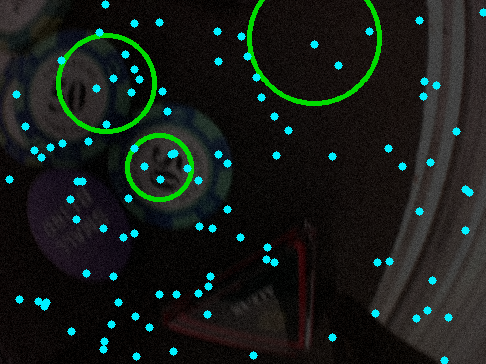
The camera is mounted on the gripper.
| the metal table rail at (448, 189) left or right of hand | right |
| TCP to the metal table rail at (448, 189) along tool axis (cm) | 3 |
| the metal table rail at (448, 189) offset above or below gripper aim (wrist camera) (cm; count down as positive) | -4 |
